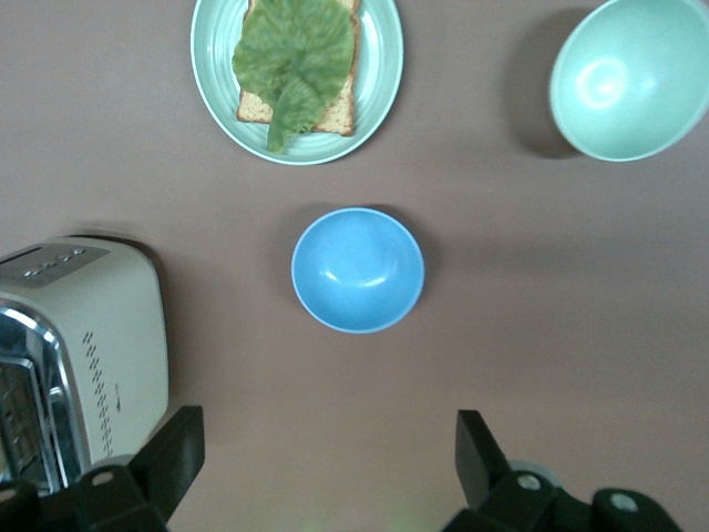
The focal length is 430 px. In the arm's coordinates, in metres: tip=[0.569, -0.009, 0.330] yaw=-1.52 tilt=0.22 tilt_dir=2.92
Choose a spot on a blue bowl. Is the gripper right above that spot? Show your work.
Blue bowl: at (358, 261)
Spot straight below the gripper: (365, 240)
Error right in the image ≈ -0.008 m
Error up in the image ≈ -0.025 m
Image right, in the arm's axes = (cos(yaw), sin(yaw)) = (cos(-1.52), sin(-1.52)) = (0.051, -0.999)
Image up, in the arm's axes = (-sin(yaw), cos(yaw)) = (0.999, 0.051)
Move = error right × image right + error up × image up = -0.008 × (0.051, -0.999) + (-0.025) × (0.999, 0.051) = (-0.025, 0.007) m
Goal = tip + move = (0.569, -0.009) + (-0.025, 0.007) = (0.544, -0.002) m
Distance to move = √((-0.025)² + 0.007²) = 0.026 m
Lined up (within 0.02 m)? 0.026 ≥ 0.02, so no
